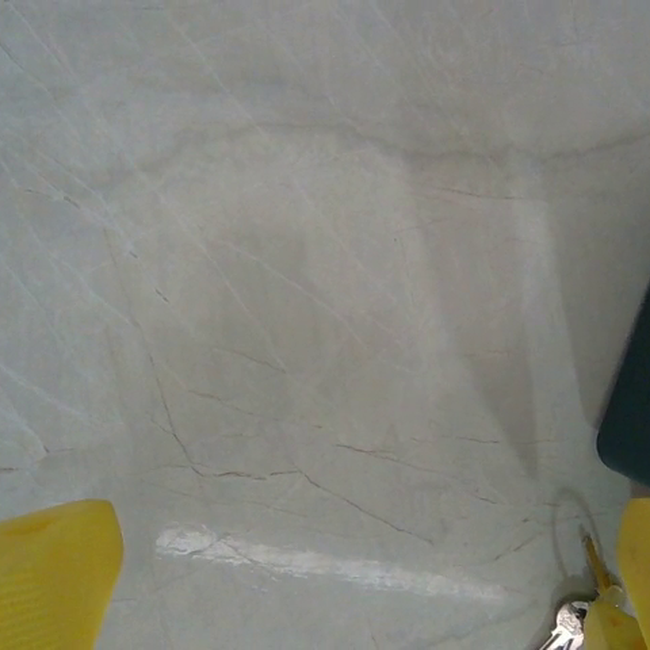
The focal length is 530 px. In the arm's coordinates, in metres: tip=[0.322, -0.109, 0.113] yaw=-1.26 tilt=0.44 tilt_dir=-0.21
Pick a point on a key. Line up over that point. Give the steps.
Key: pixel (568, 626)
Where the gripper would land: (305, 406)
Offset right in the image ≈ 0.106 m
Offset up in the image ≈ -0.099 m
Image right, in the arm's axes = (cos(yaw), sin(yaw)) = (cos(-1.26), sin(-1.26)) = (0.306, -0.952)
Image up, in the arm's axes = (-sin(yaw), cos(yaw)) = (0.952, 0.306)
Move = offset right × image right + offset up × image up = 0.106 × (0.306, -0.952) + (-0.099) × (0.952, 0.306) = (-0.062, -0.131) m
New position = tip + move = (0.322, -0.109) + (-0.062, -0.131) = (0.260, -0.240) m
Distance to move = √((-0.062)² + (-0.131)²) = 0.145 m
Lined up already (within 0.02 m)? 0.145 ≥ 0.02, so no
